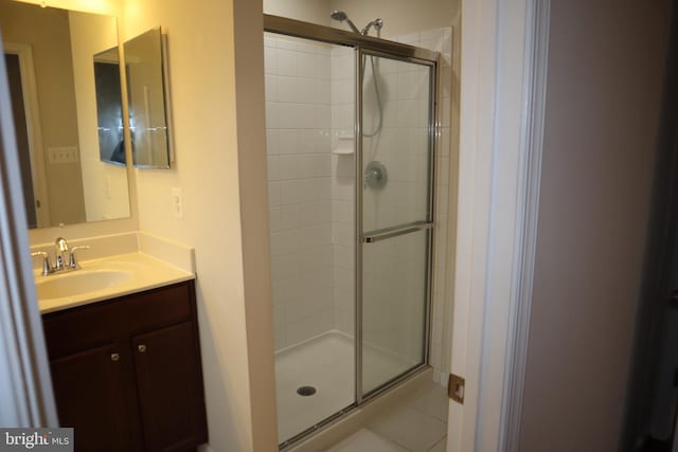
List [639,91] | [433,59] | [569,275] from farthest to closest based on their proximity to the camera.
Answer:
[433,59] > [639,91] > [569,275]

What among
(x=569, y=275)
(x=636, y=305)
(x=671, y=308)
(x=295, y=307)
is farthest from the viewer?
(x=295, y=307)

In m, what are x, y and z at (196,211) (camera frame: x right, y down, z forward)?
(-0.62, -0.06, 1.90)

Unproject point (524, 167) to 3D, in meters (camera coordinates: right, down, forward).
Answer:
(0.35, -0.11, 0.82)

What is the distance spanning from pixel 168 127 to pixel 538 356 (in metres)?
1.71

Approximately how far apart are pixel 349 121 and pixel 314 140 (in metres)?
0.29

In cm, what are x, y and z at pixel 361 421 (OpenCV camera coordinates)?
(13, 109, 243)

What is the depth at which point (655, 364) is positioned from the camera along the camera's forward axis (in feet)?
7.07

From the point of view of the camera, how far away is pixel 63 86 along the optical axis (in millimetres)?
2061

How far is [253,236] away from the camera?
1.69 m

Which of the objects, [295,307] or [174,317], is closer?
[174,317]

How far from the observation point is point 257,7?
158 centimetres

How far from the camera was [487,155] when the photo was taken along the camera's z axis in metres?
0.84

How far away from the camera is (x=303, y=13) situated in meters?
2.94

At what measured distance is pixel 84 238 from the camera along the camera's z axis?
7.17 feet

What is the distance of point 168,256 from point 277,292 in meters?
1.16

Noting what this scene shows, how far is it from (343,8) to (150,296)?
2.31m

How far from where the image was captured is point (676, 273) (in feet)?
6.77

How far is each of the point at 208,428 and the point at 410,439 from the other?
103 cm

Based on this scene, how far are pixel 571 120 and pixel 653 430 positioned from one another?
2087mm

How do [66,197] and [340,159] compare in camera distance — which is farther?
[340,159]

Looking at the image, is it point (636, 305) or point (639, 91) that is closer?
point (639, 91)

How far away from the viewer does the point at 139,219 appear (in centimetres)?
235
